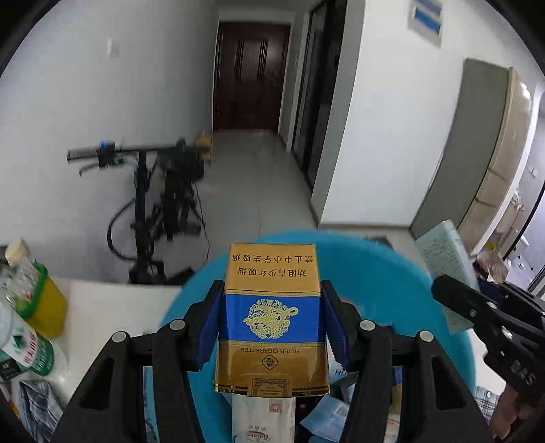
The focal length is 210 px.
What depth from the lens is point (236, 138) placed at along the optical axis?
3172 mm

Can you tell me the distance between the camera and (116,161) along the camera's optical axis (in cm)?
41.9

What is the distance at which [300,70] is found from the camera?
7.112ft

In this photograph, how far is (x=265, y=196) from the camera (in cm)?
188.1

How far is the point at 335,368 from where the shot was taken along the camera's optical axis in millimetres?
193

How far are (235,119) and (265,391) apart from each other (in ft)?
13.00

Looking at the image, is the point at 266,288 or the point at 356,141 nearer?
the point at 266,288

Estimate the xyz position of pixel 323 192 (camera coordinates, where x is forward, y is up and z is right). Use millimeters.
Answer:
(1485, 277, 379)

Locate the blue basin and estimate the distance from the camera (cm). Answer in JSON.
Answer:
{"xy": [391, 266], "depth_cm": 24.3}

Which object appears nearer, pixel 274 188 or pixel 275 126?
pixel 274 188

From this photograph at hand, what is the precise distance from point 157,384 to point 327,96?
2.11m

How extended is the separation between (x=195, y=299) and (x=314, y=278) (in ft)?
0.40

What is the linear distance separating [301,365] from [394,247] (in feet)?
5.59

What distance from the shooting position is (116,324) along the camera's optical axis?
218 mm

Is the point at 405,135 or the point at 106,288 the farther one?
the point at 405,135

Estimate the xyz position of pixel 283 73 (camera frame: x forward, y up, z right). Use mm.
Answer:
(2860, 2687, 206)

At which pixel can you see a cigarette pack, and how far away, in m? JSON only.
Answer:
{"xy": [270, 317], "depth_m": 0.095}

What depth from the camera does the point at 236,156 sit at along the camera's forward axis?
8.405ft

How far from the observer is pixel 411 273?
229 millimetres
